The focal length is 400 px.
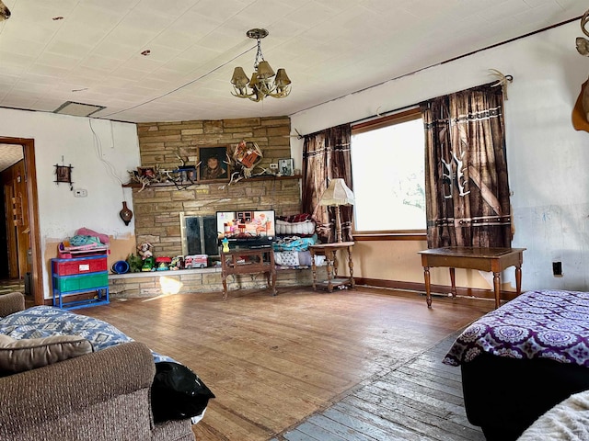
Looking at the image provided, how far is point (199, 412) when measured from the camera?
153 centimetres

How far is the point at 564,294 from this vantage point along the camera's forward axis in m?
2.26

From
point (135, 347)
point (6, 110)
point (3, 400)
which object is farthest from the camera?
point (6, 110)

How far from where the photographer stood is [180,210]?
19.4 ft

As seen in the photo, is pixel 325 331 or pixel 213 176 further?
pixel 213 176

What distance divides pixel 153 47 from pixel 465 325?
11.7 feet

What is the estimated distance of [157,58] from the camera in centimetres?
375

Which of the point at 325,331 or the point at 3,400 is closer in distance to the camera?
the point at 3,400

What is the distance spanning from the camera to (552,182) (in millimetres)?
3637

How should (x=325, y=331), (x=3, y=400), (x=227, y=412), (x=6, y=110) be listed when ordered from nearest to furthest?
(x=3, y=400) < (x=227, y=412) < (x=325, y=331) < (x=6, y=110)

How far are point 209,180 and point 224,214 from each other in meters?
0.68

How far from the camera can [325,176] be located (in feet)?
17.9

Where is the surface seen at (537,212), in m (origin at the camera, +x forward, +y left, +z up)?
(3.74, -2.28, 0.07)

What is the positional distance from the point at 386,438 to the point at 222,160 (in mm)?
4786

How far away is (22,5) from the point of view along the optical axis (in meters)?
2.72

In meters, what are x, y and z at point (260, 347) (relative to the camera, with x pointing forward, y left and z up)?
(3.05, 0.26, -0.97)

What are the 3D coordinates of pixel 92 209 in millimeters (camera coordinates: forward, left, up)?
(5539, 2806, 160)

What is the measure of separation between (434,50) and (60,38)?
3361 mm

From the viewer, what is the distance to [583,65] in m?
3.41

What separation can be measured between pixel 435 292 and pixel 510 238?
107cm

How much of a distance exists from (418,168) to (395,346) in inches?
97.1

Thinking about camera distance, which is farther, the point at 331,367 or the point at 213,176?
the point at 213,176

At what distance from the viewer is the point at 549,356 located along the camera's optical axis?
158cm
